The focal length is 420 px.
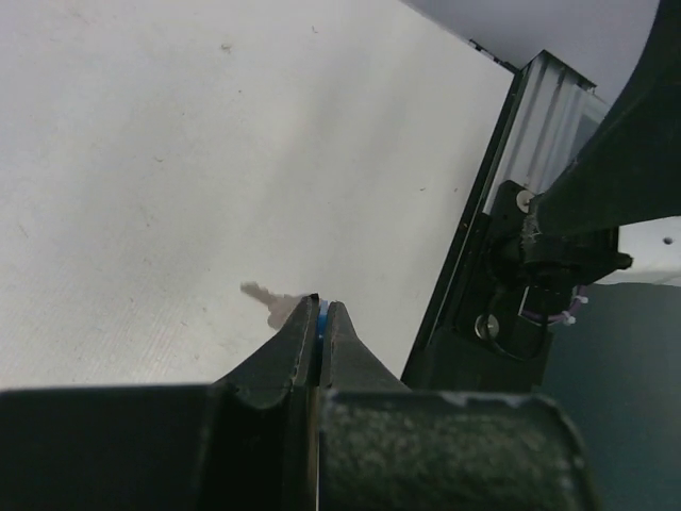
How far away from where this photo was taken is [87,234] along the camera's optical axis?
37.4cm

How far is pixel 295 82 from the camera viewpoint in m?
0.456

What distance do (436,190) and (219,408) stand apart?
1.539 ft

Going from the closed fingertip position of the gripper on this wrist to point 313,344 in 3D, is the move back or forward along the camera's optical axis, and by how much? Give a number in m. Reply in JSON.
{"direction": "back", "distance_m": 0.048}

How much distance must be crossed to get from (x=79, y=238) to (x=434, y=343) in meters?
0.360

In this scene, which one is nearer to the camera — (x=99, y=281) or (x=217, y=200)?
(x=99, y=281)

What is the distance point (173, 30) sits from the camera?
1.407 feet

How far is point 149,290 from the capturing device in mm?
380

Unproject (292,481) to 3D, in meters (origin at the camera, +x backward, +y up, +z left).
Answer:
(-0.067, -0.036, 0.007)

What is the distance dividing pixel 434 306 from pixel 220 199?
251 millimetres

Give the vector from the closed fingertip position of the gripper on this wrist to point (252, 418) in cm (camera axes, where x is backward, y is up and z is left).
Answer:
(10.7, 0.1, 0.4)

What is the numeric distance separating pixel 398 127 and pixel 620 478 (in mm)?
482

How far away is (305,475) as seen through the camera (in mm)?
71

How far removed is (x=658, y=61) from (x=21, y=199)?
17.73 inches

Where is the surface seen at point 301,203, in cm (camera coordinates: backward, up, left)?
(-43.3, 5.8, 3.8)

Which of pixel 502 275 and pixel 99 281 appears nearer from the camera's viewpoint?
pixel 99 281

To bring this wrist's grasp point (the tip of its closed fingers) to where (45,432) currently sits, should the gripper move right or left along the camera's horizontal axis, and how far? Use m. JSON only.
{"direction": "left", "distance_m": 0.018}

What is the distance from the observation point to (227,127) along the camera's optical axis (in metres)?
0.426

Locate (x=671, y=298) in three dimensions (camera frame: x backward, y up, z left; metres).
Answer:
(-0.551, -0.051, -0.445)

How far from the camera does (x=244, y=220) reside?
0.414 m

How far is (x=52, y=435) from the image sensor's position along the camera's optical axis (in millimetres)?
32

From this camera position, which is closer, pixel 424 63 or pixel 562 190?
pixel 562 190

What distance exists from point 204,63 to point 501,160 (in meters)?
0.360

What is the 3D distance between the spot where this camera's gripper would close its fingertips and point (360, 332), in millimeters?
284

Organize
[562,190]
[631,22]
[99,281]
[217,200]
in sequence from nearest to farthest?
[562,190] < [99,281] < [217,200] < [631,22]

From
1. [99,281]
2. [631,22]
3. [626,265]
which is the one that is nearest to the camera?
[626,265]

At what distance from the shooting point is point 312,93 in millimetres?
459
